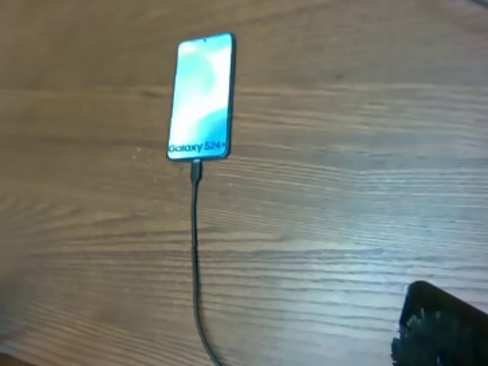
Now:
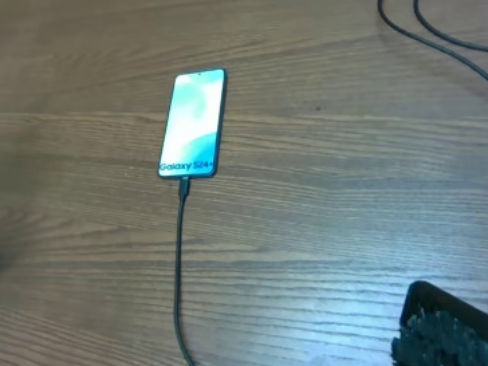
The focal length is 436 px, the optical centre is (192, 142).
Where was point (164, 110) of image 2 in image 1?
[170, 83]
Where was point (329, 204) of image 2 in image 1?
[355, 187]
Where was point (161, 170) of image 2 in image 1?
[170, 153]
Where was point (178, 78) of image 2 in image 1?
[182, 46]
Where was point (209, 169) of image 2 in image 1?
[222, 150]
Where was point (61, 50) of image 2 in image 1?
[53, 17]
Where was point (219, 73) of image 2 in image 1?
[226, 38]
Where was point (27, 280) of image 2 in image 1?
[43, 272]
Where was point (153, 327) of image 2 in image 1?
[174, 321]
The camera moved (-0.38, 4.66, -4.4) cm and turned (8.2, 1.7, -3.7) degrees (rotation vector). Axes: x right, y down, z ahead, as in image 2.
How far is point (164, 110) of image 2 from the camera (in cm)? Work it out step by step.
In image 1: (170, 83)
Lens distortion: small
With the camera's turn undone = (170, 83) rotated by (-8.2, -1.7, 3.7) degrees = (159, 144)
Shift in y = 144 − 110 = 34 px
Pixels from centre = 144 − 142 = 2 px
Depth = (focal length × move down − pixels from centre × move ahead) ÷ shift = (436 × 4.66 − 2 × (-4.4)) ÷ 34 = (2031.76 − (-8.8)) ÷ 34 = 2040.56 ÷ 34 = 60.0 cm
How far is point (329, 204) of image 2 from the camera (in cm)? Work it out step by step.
In image 1: (355, 187)
Lens distortion: small
With the camera's turn undone = (355, 187) rotated by (-8.2, -1.7, 3.7) degrees = (339, 261)
Shift in y = 261 − 204 = 57 px
Pixels from centre = 261 − 142 = 119 px
Depth = (focal length × move down − pixels from centre × move ahead) ÷ shift = (436 × 4.66 − 119 × (-4.4)) ÷ 57 = (2031.76 − (-523.6)) ÷ 57 = 2555.36 ÷ 57 = 44.8 cm
